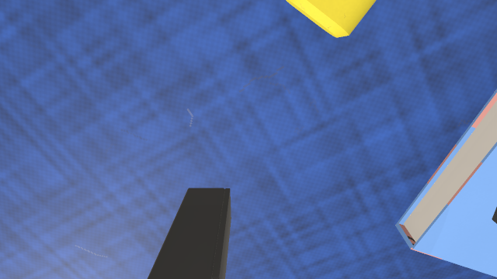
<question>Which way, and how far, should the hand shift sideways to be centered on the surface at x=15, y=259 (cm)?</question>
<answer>14.2 cm left, approximately.</answer>
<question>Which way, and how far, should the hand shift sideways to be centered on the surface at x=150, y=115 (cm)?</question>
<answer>6.8 cm left, approximately.</answer>
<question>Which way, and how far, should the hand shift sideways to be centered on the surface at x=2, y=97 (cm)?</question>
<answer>12.1 cm left, approximately.</answer>
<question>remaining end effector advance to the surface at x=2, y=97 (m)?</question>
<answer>About 0.039 m.</answer>
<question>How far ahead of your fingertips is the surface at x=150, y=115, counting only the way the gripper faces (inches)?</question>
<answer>About 1.5 in.</answer>
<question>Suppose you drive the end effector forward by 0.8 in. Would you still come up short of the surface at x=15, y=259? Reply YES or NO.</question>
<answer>YES</answer>
